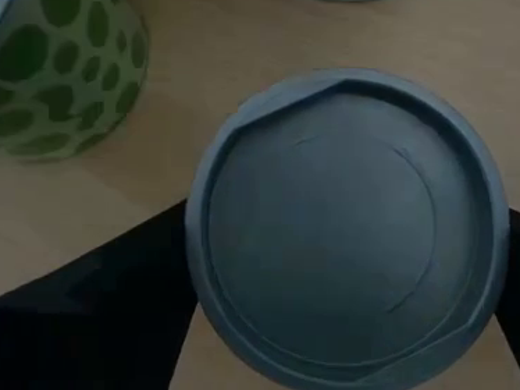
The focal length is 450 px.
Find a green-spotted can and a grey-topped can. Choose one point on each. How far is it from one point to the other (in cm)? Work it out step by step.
Green-spotted can: at (13, 43), depth ≈ 7.8 cm
Grey-topped can: at (345, 224), depth ≈ 9.6 cm
Gap across the image ≈ 6.9 cm
Depth gap = 9.6 - 7.8 = 1.8 cm
Straight-line distance = √(gap across the image² + depth gap²) = √(6.9² + 1.8²) = 7.1 cm
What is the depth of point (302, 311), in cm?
9.3
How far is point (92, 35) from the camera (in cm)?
9.8
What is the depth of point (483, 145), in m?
0.093
